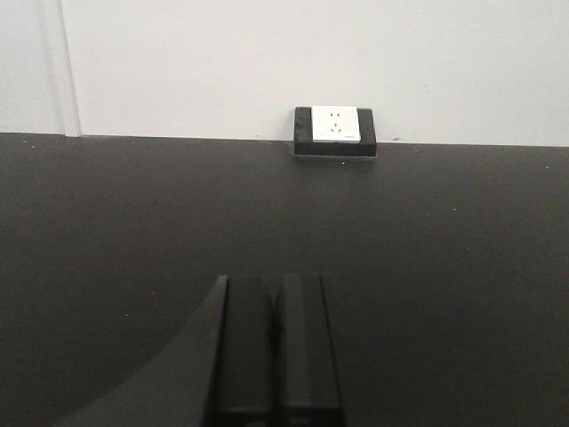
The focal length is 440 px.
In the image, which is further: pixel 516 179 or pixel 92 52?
pixel 92 52

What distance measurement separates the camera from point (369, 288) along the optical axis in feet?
1.372

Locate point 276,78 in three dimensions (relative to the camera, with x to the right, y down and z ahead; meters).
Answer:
(0.001, -0.212, 0.804)

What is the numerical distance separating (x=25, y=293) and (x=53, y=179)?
28.8cm

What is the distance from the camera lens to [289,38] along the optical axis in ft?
2.544

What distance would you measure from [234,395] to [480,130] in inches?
34.36

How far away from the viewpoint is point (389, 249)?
0.486 metres

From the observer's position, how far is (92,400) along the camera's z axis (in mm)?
296

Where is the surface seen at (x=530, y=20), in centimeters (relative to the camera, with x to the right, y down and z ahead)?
(43.7, -29.7, 75.4)

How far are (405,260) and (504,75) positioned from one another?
51.2cm

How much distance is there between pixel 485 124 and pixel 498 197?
0.857 feet

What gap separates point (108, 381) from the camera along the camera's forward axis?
309 millimetres

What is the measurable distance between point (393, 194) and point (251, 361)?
0.569 m

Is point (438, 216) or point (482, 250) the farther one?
point (438, 216)

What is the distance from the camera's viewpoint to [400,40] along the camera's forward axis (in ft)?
2.535

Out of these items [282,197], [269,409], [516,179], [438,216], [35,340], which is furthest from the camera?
[516,179]

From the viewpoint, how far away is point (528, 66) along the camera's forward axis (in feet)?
2.582

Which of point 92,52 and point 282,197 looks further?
point 92,52

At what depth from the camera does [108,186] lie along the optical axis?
0.629 meters

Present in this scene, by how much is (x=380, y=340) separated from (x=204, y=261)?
192 millimetres

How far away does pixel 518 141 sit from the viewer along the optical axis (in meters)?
0.849

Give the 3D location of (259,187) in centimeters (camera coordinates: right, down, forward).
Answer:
(-2.4, -1.0, 63.9)

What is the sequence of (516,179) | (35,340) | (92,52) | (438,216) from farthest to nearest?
(92,52), (516,179), (438,216), (35,340)
